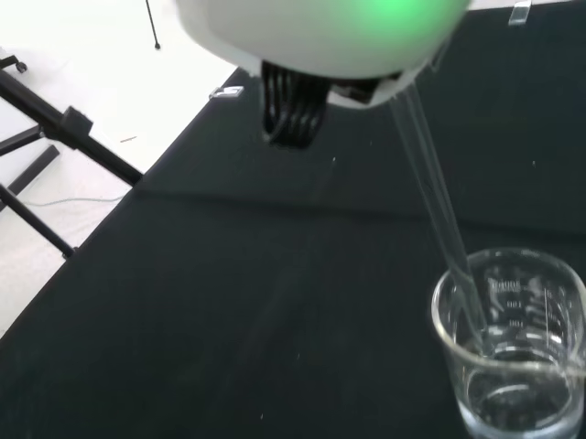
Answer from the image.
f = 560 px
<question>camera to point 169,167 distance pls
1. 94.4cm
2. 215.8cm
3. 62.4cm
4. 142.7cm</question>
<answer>3. 62.4cm</answer>
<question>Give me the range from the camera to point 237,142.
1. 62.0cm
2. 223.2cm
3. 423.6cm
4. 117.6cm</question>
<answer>1. 62.0cm</answer>
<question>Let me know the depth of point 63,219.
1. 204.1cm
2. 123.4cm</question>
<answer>1. 204.1cm</answer>
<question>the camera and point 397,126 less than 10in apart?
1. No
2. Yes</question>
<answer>1. No</answer>
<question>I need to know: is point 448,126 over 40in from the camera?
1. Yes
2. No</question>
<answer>2. No</answer>
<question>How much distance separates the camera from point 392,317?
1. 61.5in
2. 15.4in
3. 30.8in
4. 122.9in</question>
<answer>2. 15.4in</answer>
